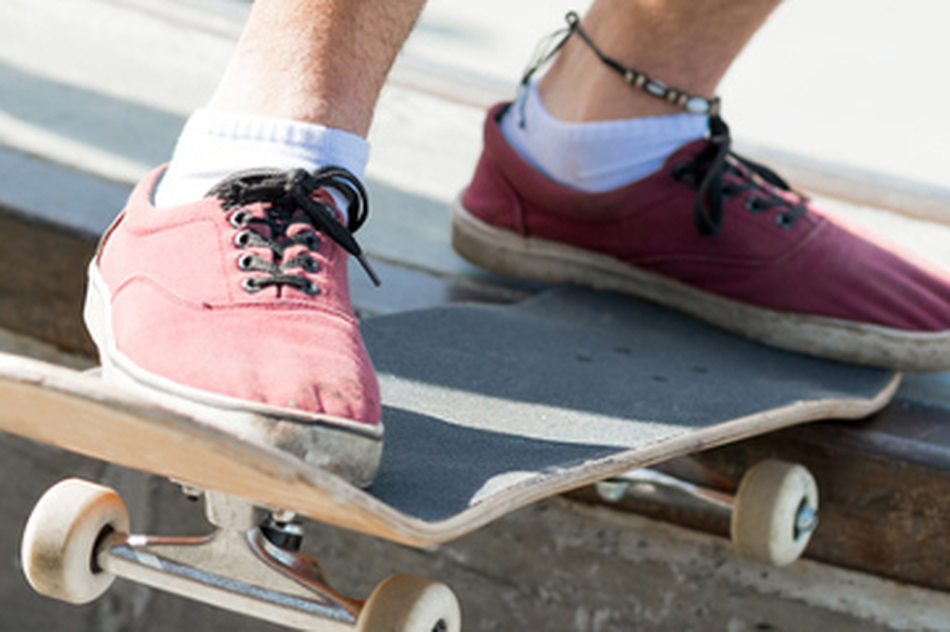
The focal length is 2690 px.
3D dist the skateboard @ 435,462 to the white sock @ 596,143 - 0.3 m
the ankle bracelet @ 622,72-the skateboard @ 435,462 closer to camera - the skateboard
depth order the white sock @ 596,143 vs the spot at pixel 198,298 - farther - the white sock @ 596,143
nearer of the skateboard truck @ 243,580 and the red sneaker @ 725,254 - the skateboard truck
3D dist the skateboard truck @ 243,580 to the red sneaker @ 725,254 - 0.4 m
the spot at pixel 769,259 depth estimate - 1.4 m
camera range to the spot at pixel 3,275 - 1.5 m
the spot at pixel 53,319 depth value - 1.5 m
